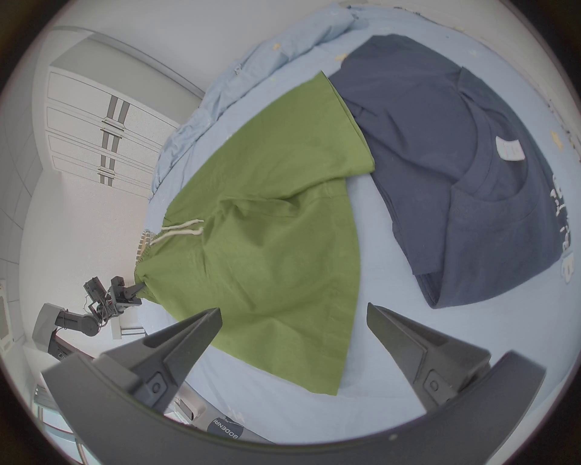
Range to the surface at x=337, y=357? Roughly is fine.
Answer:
It's roughly 12 centimetres from the lens.
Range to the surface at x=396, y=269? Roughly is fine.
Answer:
It's roughly 13 centimetres from the lens.
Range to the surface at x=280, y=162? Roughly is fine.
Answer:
It's roughly 23 centimetres from the lens.
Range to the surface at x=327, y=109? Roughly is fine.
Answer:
It's roughly 20 centimetres from the lens.
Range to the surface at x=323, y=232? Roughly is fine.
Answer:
It's roughly 16 centimetres from the lens.
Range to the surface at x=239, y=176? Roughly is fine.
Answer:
It's roughly 28 centimetres from the lens.
